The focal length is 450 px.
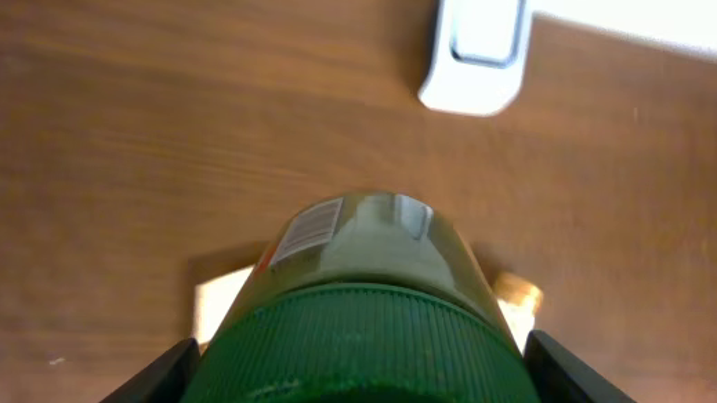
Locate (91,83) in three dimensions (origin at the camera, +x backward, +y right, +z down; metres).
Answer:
(-0.416, -0.246, -0.109)

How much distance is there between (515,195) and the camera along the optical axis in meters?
0.494

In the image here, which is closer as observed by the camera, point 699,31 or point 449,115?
point 449,115

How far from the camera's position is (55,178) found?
0.398 metres

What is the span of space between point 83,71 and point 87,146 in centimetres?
7.2

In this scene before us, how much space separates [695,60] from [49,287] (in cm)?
78.1

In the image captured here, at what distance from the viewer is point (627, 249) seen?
1.691 feet

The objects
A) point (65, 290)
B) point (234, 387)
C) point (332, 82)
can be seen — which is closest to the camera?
point (234, 387)

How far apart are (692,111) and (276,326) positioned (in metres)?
0.678

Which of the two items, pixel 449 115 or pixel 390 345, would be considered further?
pixel 449 115

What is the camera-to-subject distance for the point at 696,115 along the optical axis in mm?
567

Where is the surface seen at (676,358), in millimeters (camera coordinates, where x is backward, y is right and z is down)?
(-508, 369, 182)

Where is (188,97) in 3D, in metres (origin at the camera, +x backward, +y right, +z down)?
(-0.433, -0.163, -0.100)

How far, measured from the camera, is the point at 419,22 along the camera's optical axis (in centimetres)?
49.8

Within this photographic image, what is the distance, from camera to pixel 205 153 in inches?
16.90

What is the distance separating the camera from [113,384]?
38.4 cm

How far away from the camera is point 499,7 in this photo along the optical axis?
0.427 meters

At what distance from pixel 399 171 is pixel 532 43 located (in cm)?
23.4

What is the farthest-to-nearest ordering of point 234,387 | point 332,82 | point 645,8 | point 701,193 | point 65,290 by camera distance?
point 701,193 > point 645,8 > point 332,82 > point 65,290 > point 234,387

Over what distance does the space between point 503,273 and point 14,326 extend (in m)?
0.441

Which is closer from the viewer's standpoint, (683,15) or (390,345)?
(390,345)

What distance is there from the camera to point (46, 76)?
1.339 ft

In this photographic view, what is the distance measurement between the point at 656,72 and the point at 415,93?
33.3 cm
